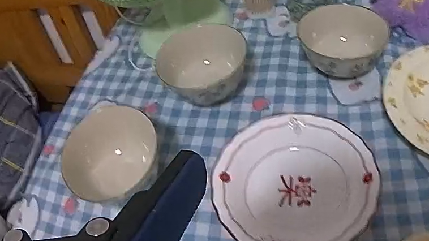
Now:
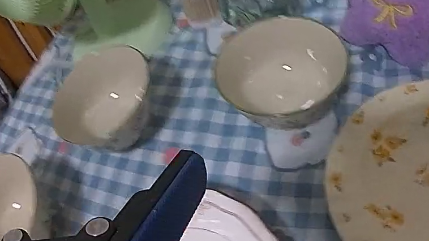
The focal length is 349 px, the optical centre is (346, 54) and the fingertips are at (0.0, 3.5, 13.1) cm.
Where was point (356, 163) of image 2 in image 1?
[401, 93]
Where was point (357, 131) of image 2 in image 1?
[398, 74]
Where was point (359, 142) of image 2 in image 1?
[401, 81]
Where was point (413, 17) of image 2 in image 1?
[424, 4]
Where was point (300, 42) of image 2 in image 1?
[353, 20]
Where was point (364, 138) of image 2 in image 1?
[403, 78]
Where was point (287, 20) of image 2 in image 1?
[341, 6]
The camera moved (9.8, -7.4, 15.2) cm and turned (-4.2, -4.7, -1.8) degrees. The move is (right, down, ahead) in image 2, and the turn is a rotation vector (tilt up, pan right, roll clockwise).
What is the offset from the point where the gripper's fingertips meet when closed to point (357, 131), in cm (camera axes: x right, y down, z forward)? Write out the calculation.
Match in image 1: (398, 74)
Lens distortion: small
With the camera's turn undone = (398, 74) rotated by (4.2, 4.7, 1.8) degrees = (427, 51)
Parallax in y = 51 − 131 = -80 px
Pixels from centre = 51 − 54 = -3 px
Depth = (focal length × move down − pixels from centre × move ahead) / parallax = (349 × (-7.4) − (-3) × 15.2) / (-80) = (-2582.6 − (-45.6)) / (-80) = -2537 / (-80) = 31.7 cm
Right of the camera = (x − centre x) × depth / focal length = (357 − 346) × 31.7 / 349 = 1.0 cm
Down from the camera = (y − centre y) × depth / focal length = (131 − 54) × 31.7 / 349 = 7.0 cm
Offset = (right, down, depth) − fingertips = (1.0, 7.0, 31.7) − (0.0, 3.5, 13.1) = (1.0, 3.5, 18.6) cm
Between the fingers? no
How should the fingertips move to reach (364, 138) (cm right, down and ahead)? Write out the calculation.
Match in image 1: (403, 78)
Lens distortion: small
With the camera's turn undone = (403, 78) rotated by (4.2, 4.7, 1.8) degrees = (432, 55)
Parallax in y = 55 − 138 = -83 px
Pixels from centre = 55 − 54 = 1 px
Depth = (focal length × move down − pixels from centre × move ahead) / parallax = (349 × (-7.4) − 1 × 15.2) / (-83) = (-2582.6 − 15.2) / (-83) = -2597.8 / (-83) = 31.3 cm
Right of the camera = (x − centre x) × depth / focal length = (364 − 346) × 31.3 / 349 = 1.6 cm
Down from the camera = (y − centre y) × depth / focal length = (138 − 54) × 31.3 / 349 = 7.5 cm
Offset = (right, down, depth) − fingertips = (1.6, 7.5, 31.3) − (0.0, 3.5, 13.1) = (1.6, 4.0, 18.2) cm
Between the fingers? no
